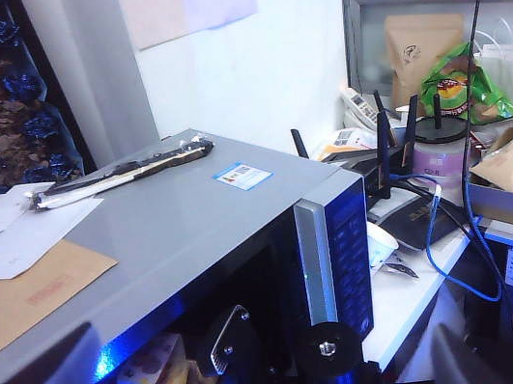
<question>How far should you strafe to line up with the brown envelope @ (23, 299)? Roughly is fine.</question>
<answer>0.23 m left</answer>
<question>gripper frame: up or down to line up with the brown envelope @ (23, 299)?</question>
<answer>down</answer>
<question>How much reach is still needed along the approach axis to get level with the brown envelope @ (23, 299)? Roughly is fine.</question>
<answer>about 0.20 m</answer>
